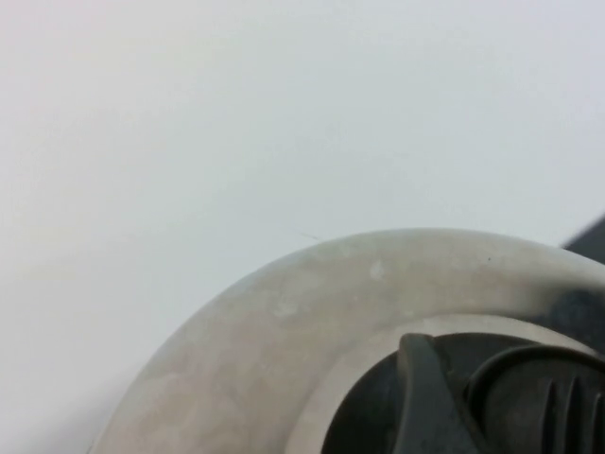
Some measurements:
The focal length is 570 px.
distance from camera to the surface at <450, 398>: 8.5 cm
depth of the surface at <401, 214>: 48.6 cm
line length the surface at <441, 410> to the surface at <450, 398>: 0.4 cm
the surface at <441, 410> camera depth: 8.2 cm
